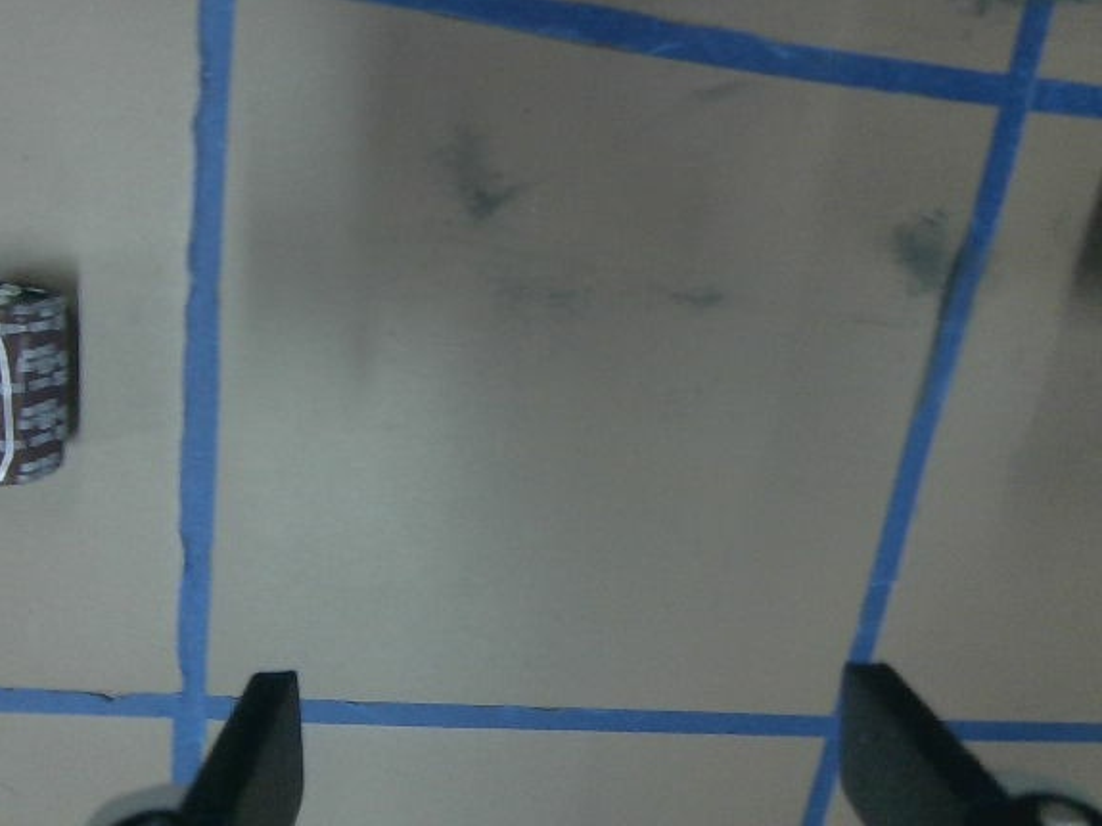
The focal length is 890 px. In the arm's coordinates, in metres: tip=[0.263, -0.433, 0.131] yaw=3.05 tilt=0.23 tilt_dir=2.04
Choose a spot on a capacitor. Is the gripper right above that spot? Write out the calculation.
Capacitor: pixel (4, 365)
Spot straight below the gripper: (482, 428)
Offset right in the picture ~ -0.129 m
Offset up in the picture ~ 0.036 m
Picture right, in the arm's axes = (cos(yaw), sin(yaw)) = (cos(3.05), sin(3.05)) = (-0.996, 0.091)
Picture up, in the arm's axes = (-sin(yaw), cos(yaw)) = (-0.091, -0.996)
Move = offset right * picture right + offset up * picture up = -0.129 * (-0.996, 0.091) + 0.036 * (-0.091, -0.996) = (0.125, -0.048) m
Target = tip + move = (0.263, -0.433) + (0.125, -0.048) = (0.388, -0.481) m
Distance to move = sqrt(0.125**2 + (-0.048)**2) = 0.134 m
Lined up (within 0.02 m)? 0.134 >= 0.02, so no
